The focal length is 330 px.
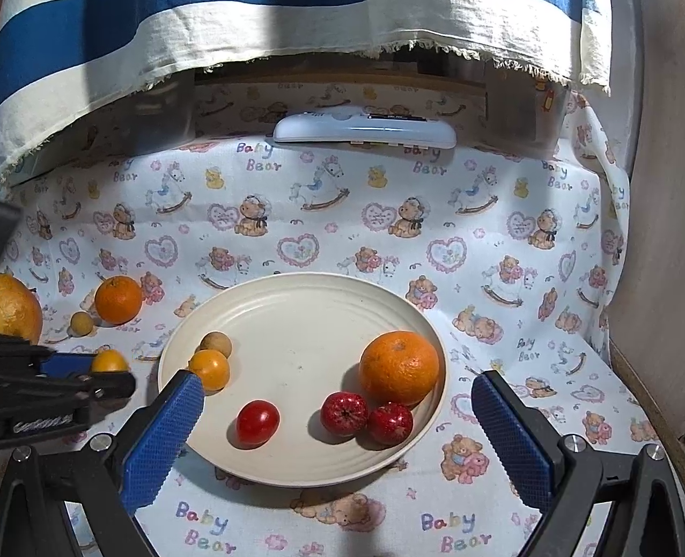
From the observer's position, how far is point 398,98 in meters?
0.328

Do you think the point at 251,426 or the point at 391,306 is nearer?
the point at 251,426

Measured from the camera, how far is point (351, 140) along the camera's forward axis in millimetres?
232

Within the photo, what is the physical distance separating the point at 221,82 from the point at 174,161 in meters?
0.153

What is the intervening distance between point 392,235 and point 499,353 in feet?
0.489

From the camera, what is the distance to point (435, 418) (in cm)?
16.6

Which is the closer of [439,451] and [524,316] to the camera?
[439,451]

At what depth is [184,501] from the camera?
137mm

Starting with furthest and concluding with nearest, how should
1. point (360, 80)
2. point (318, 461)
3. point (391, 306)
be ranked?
1. point (360, 80)
2. point (391, 306)
3. point (318, 461)

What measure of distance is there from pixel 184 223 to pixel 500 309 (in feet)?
0.969

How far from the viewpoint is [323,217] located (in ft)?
0.885

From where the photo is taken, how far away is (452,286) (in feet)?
0.950

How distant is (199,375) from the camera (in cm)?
19.1

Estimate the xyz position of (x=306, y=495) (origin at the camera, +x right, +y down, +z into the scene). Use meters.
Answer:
(-0.019, 0.118, 0.151)

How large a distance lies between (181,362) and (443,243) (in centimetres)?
23.6

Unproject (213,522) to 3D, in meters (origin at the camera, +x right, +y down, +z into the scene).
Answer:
(-0.068, 0.131, 0.130)

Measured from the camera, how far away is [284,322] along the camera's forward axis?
0.263 meters

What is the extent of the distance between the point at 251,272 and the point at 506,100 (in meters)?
0.288

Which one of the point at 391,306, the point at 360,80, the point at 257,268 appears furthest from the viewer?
the point at 360,80

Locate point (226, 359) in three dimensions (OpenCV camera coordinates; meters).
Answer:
(-0.085, 0.060, 0.227)

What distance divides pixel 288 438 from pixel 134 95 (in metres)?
0.301

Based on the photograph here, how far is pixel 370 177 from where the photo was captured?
9.86 inches

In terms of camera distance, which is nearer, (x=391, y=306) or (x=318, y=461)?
(x=318, y=461)
